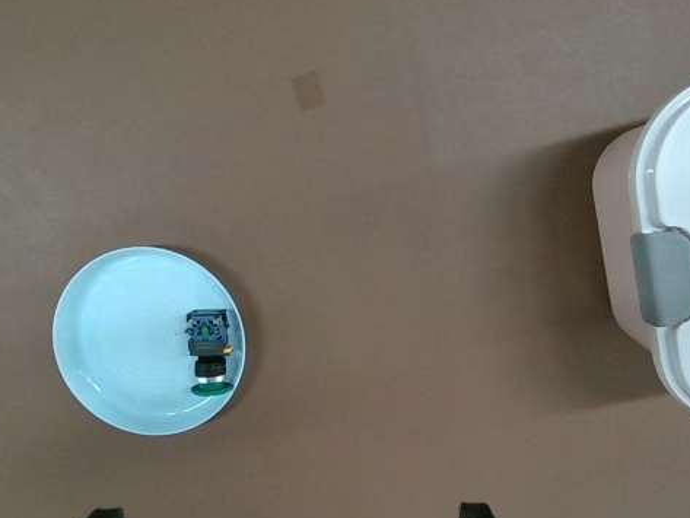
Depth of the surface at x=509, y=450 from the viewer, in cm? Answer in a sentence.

Along the camera's viewing axis, the surface at x=509, y=450 is 55.2 centimeters out.

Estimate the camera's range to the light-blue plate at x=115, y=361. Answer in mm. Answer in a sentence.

The camera is separated from the light-blue plate at x=115, y=361 by 542 millimeters.

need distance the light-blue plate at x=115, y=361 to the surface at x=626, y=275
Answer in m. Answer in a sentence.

The estimated distance from the surface at x=626, y=275 to the light-blue plate at x=115, y=361 is 0.460 meters.

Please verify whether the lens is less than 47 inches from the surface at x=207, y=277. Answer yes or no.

Yes.

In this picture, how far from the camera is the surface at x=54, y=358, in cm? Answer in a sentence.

The surface at x=54, y=358 is at a depth of 54.4 centimeters.

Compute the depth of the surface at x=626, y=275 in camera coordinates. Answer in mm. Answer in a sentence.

In camera coordinates, the surface at x=626, y=275 has a depth of 432 millimeters.

